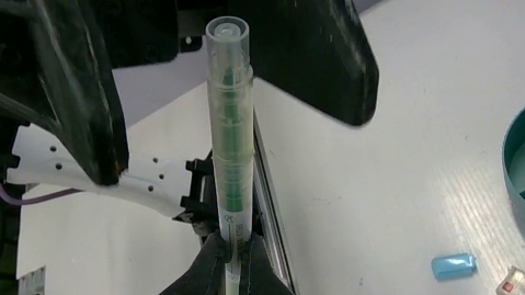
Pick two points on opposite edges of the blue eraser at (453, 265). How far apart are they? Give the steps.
Real size ≈ 4.5 cm
Endpoints: (432, 270), (475, 262)
Size in pixels = √((475 − 432)² + (270 − 262)²) = 44 px
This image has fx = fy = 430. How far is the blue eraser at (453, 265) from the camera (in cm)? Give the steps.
Distance = focal length × real size ÷ size in pixels = 430 × 4.5 ÷ 44 = 44.0 cm
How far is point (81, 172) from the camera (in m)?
0.45
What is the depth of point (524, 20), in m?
0.54
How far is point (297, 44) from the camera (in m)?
0.10
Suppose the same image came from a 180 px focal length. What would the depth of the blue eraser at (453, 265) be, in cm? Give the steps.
Distance = focal length × real size ÷ size in pixels = 180 × 4.5 ÷ 44 = 18.4 cm
